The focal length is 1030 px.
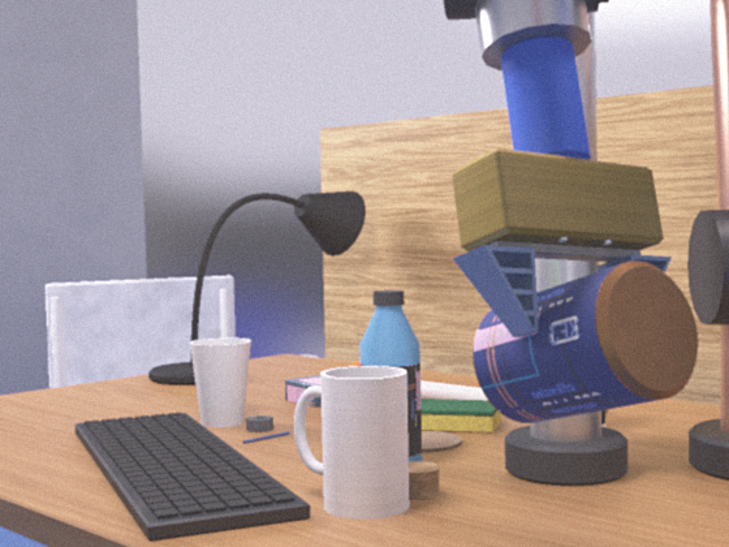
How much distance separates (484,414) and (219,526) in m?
0.420

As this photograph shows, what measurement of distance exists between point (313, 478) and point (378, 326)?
0.154m

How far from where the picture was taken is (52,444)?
3.683 ft

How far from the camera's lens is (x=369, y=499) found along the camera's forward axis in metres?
0.820

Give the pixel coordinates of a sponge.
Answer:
(458, 416)

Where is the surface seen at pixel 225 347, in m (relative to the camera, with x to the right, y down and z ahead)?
(-0.160, 0.085, 1.185)

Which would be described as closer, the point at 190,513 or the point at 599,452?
the point at 190,513

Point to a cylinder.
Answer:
(423, 481)

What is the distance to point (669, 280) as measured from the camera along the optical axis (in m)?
0.549

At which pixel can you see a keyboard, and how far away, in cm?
(185, 477), 89.9 cm

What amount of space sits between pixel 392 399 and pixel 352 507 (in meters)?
0.092

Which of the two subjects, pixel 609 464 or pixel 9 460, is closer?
pixel 609 464

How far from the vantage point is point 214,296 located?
7.793 ft

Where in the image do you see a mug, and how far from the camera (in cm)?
[359, 440], 81.7 cm

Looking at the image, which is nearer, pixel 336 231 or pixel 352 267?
pixel 336 231

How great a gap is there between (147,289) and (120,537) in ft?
5.128

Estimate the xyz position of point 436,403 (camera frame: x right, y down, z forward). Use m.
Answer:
(0.084, 0.150, 1.188)

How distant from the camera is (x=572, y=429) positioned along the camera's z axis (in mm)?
923

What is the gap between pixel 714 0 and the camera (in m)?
0.958

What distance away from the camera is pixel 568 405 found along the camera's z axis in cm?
56.1

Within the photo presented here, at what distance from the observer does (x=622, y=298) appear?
1.727ft
